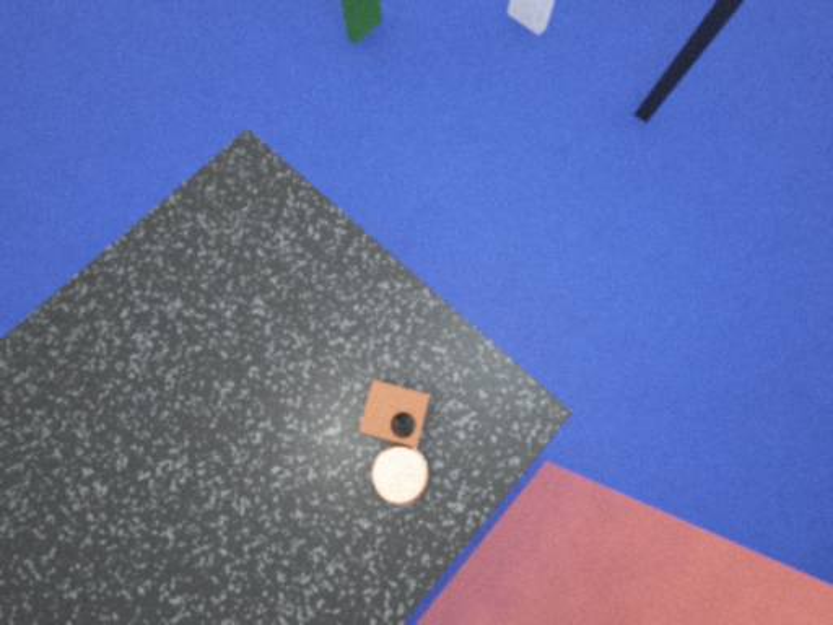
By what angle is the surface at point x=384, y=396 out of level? 0°
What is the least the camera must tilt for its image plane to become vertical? 77°
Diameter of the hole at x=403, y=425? 3.9cm
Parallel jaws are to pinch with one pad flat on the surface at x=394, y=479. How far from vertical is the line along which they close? 0°
